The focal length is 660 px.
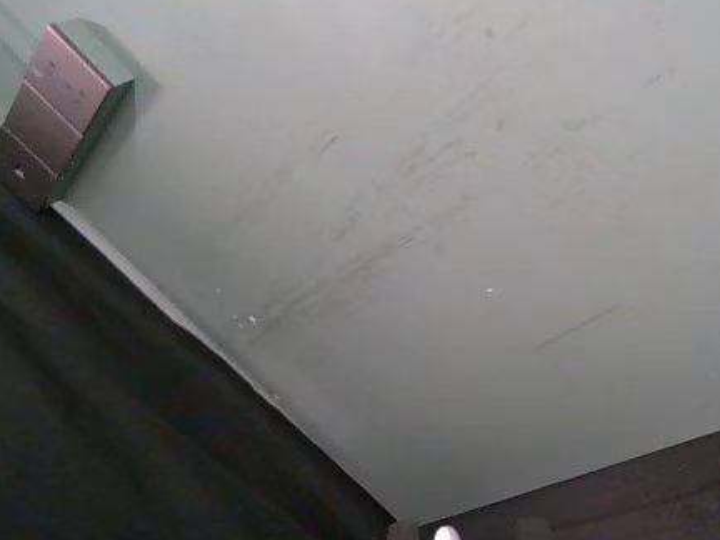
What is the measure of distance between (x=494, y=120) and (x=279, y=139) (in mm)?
248

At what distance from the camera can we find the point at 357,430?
964 millimetres

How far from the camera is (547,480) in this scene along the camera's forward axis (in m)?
0.860

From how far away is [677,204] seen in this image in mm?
600

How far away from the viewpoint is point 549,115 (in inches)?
24.07

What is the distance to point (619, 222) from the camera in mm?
634

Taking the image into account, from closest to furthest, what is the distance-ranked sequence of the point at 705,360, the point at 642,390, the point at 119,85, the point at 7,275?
the point at 705,360, the point at 642,390, the point at 119,85, the point at 7,275

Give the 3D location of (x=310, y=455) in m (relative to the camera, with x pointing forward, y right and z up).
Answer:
(0.975, -0.072, -0.277)

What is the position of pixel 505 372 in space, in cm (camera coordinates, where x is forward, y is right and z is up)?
(79.2, 18.0, -12.7)

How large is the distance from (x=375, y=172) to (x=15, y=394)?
1.849 ft

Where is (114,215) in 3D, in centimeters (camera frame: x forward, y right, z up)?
(92.9, -33.1, 7.2)

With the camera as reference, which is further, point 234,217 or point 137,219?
point 137,219

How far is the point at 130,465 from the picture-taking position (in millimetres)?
932

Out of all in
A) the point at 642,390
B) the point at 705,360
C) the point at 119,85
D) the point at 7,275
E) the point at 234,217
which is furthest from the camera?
the point at 7,275

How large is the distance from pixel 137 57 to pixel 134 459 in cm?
53.3

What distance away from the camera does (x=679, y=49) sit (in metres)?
0.536

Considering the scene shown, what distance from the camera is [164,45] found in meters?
0.750

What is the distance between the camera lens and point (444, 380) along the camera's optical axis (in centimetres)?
84.1

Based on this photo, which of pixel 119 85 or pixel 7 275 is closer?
pixel 119 85

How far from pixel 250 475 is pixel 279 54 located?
600mm

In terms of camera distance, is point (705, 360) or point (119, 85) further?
point (119, 85)

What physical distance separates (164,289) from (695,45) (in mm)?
744

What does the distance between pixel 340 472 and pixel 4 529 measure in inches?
17.39
